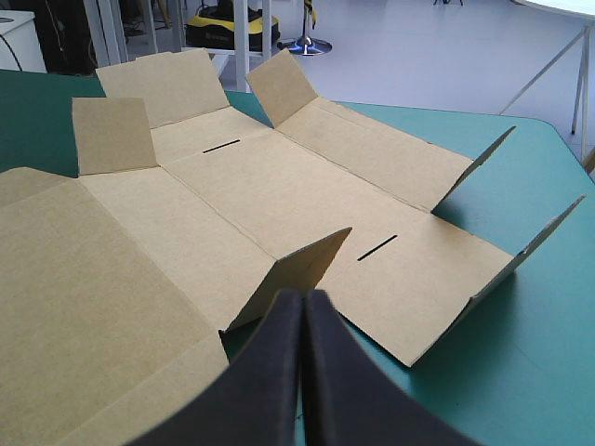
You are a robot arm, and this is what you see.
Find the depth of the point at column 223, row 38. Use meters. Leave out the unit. 2.468
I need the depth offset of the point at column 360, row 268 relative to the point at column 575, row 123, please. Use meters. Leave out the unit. -1.819
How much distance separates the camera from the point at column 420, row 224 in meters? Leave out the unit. 0.502
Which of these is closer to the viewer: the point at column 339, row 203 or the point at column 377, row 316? point at column 377, row 316
